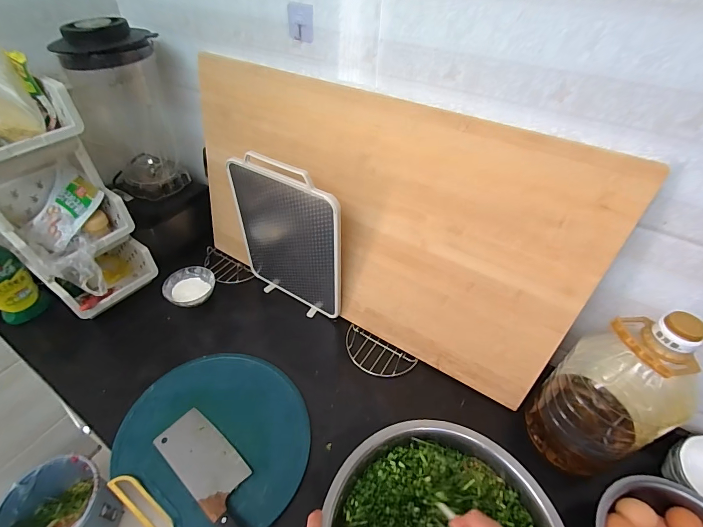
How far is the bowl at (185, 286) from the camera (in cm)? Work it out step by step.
Opposite edges: (162, 286), (215, 286)
Real span ≈ 13.5 cm
Span in the image = 215 − 162 = 53 px
Focal length ≈ 350 px
Distance = focal length × real span ÷ span in the image = 350 × 13.5 ÷ 53 = 89.2 cm
